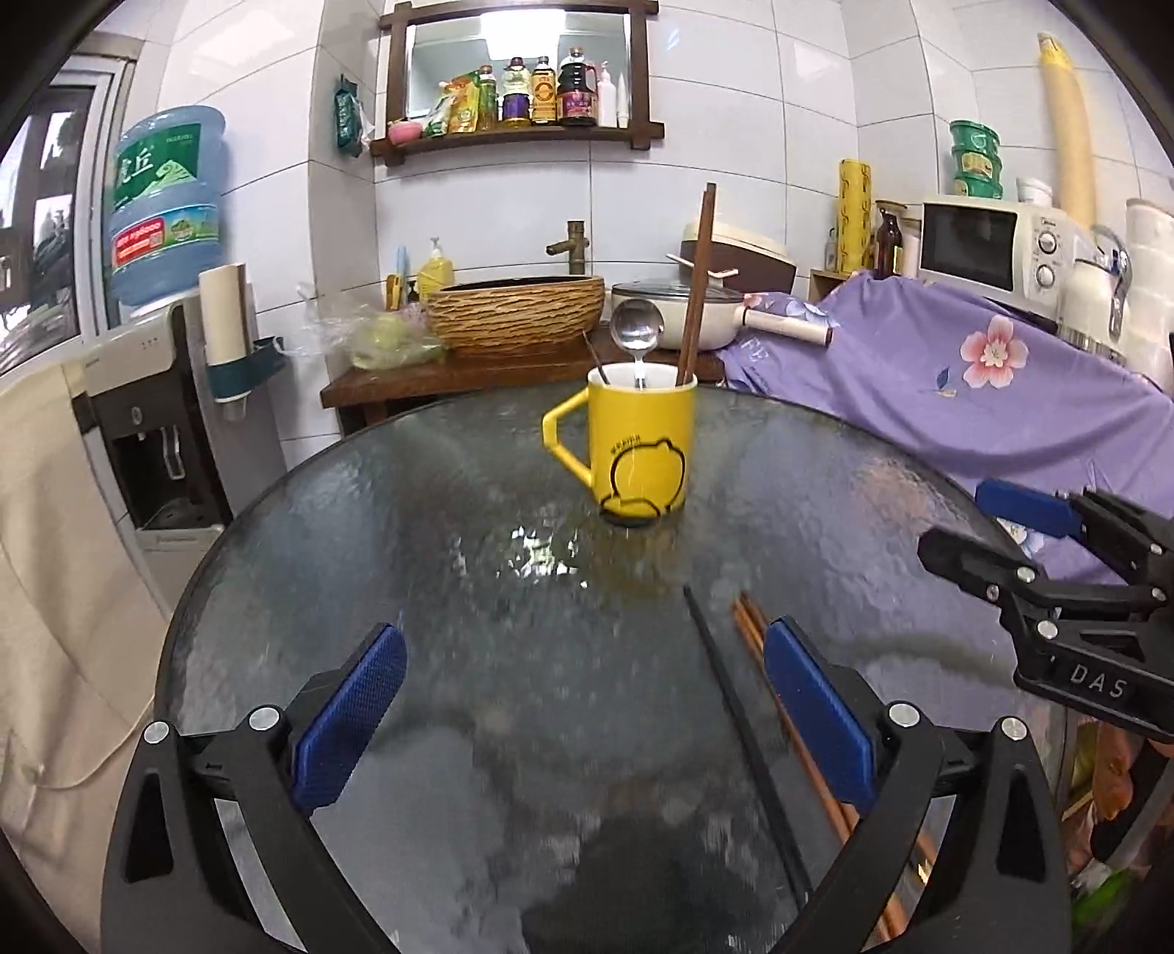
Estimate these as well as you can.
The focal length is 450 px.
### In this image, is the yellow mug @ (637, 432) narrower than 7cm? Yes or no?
No.

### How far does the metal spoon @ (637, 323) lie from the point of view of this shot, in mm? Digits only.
361

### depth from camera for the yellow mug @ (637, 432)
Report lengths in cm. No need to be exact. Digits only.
33

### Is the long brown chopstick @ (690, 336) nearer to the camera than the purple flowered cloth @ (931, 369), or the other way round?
long brown chopstick

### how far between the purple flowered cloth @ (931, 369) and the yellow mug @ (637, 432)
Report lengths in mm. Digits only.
805

